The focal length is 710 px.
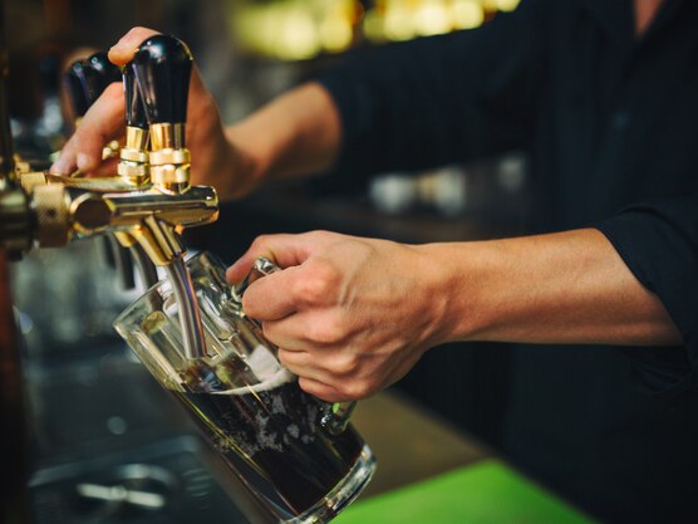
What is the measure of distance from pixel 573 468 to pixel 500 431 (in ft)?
3.16

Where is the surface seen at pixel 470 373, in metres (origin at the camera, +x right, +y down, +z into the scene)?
(0.35, 0.33, 2.08)

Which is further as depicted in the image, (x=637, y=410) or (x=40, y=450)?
(x=40, y=450)

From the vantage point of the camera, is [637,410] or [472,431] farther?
[472,431]

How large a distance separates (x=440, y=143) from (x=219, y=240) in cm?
48

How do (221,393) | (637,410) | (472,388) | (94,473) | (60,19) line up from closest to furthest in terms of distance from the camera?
(221,393), (637,410), (94,473), (472,388), (60,19)

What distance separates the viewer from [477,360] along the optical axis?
6.75 ft

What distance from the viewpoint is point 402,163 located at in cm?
128

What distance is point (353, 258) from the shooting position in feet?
1.77

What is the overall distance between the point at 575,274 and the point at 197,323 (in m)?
0.33

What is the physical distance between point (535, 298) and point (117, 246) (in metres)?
0.37

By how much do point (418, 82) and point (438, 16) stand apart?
4.74ft

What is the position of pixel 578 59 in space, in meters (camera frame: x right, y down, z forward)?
(0.35, -0.31, 1.09)

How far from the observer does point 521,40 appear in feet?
3.93

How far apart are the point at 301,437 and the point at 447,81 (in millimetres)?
849

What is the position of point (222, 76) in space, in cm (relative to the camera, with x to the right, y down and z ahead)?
(-71, -105, 401)

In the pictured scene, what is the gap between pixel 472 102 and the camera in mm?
1264

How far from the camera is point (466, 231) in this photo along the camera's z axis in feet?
7.79

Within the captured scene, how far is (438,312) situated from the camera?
23.0 inches

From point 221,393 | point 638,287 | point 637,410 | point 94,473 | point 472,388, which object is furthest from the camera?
point 472,388

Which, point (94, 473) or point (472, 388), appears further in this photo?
point (472, 388)

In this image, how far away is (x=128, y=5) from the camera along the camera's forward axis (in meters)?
3.50

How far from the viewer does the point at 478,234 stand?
2.30 metres
